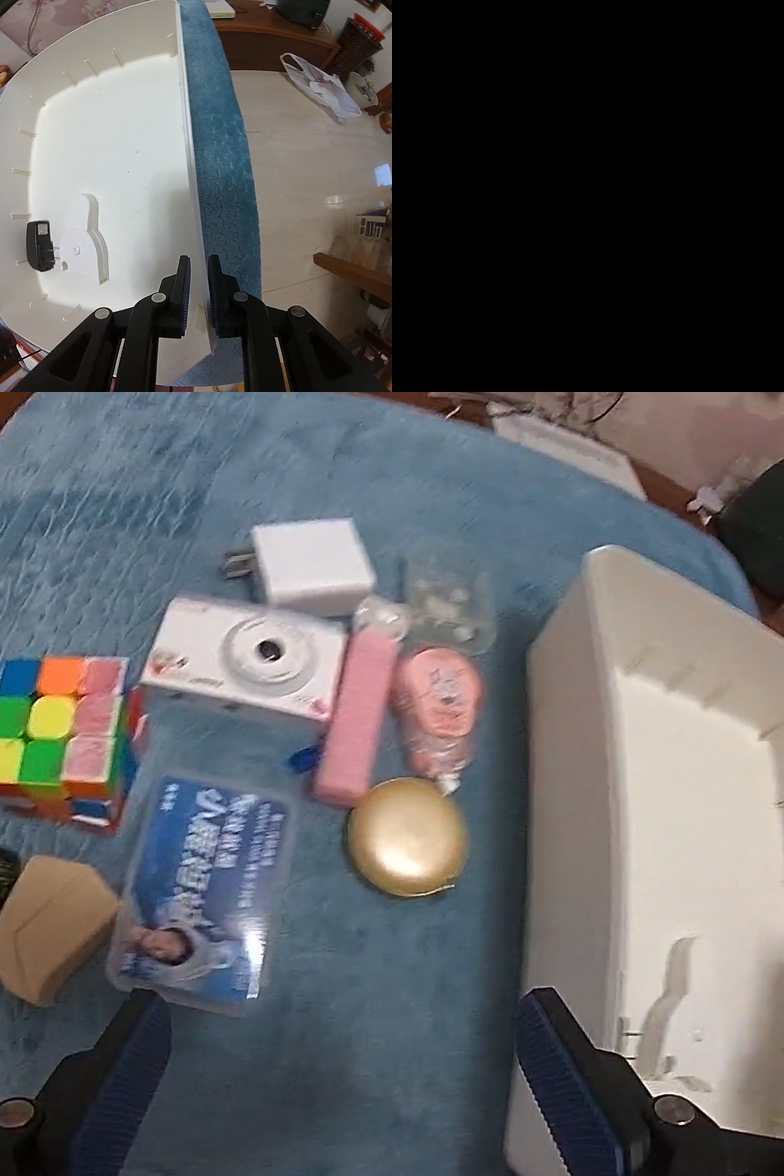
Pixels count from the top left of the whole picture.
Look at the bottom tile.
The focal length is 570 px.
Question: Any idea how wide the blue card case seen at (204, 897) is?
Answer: 5.7 centimetres

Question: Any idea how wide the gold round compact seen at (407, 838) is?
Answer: 5.6 centimetres

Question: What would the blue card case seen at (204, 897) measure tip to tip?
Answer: 8.7 centimetres

